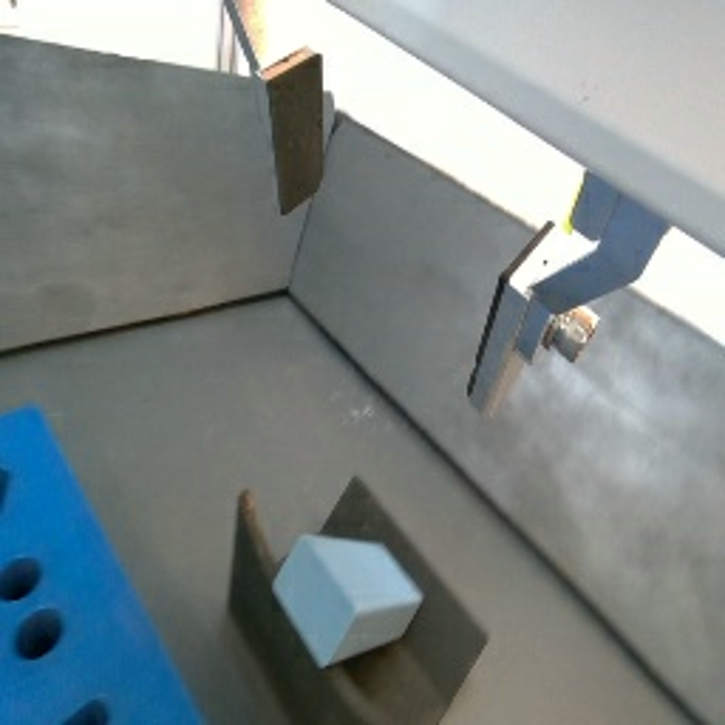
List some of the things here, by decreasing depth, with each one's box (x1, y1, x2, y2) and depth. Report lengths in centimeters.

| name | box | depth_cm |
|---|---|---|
| gray metal bracket | [229, 479, 487, 725] | 26.6 |
| light blue block | [275, 535, 422, 668] | 20.0 |
| blue block with holes | [0, 408, 201, 725] | 19.3 |

